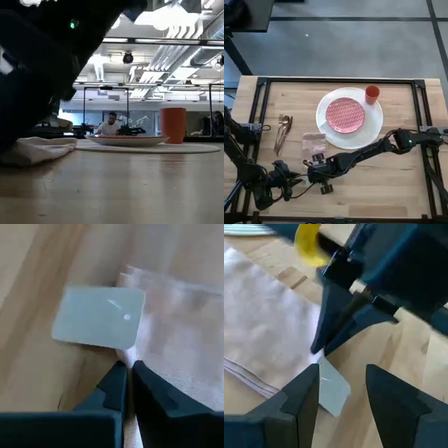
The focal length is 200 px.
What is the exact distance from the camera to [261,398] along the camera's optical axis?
17.0cm

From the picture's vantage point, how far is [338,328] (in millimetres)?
186

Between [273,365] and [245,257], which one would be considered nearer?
[273,365]

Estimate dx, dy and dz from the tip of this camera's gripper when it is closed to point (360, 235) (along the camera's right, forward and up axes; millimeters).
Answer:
(14, 35, 92)

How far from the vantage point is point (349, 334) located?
18.7 centimetres

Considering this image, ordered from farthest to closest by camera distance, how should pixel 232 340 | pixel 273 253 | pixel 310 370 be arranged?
pixel 273 253
pixel 232 340
pixel 310 370

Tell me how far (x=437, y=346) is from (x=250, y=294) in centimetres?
28.6

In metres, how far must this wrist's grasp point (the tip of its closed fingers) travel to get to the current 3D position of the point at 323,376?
0.092

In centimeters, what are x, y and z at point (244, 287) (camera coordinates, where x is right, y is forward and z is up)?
(-10.1, 21.6, 5.4)

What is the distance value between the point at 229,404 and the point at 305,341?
0.305 ft

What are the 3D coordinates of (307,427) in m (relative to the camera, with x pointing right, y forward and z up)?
(-0.010, 0.070, -0.032)

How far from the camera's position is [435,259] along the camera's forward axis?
4.04 inches

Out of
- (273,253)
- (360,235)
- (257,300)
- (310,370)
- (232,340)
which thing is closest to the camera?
(310,370)

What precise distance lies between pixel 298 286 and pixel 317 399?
192 millimetres

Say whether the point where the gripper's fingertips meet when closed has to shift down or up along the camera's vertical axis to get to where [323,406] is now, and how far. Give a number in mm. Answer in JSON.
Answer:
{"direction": "down", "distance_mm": 46}

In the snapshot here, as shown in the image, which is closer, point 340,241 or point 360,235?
point 360,235

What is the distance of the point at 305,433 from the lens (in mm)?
66

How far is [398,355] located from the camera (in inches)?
10.92

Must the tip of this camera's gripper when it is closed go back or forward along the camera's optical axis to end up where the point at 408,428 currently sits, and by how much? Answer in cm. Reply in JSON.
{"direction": "back", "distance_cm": 4.6}

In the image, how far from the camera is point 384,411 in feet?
0.263

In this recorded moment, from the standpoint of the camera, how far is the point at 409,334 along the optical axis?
12.25 inches

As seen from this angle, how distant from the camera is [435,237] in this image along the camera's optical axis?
96 mm

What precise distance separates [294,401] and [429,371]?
0.270 meters

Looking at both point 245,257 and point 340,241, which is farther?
point 340,241

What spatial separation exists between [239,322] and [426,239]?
0.563 feet

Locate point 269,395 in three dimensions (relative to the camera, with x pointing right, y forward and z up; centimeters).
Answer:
(-5.8, 17.3, -5.2)

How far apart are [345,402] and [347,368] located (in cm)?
3.8
